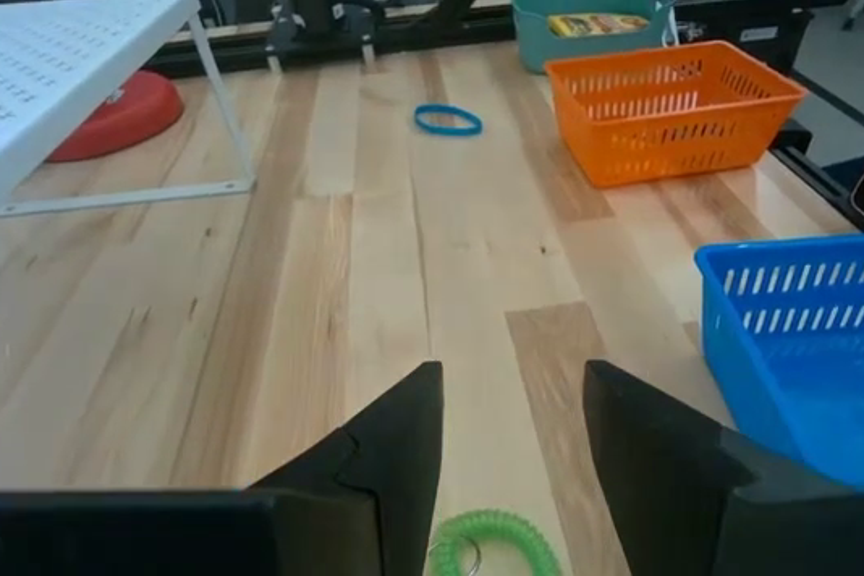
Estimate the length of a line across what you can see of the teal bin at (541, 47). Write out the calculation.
Physical size ≈ 14.6 cm
Opposite edges: (516, 33), (664, 33)
Size in the image = 664 − 516 = 148 px
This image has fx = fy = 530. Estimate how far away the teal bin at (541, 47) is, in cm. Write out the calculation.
Distance from the camera = focal length × physical size / size in the image = 530 × 14.6 / 148 = 52.3 cm
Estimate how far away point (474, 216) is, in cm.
36.3
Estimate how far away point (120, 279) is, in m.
0.334
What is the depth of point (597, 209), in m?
0.358
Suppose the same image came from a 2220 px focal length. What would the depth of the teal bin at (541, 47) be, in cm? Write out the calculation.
Distance from the camera = focal length × physical size / size in the image = 2220 × 14.6 / 148 = 219.0 cm
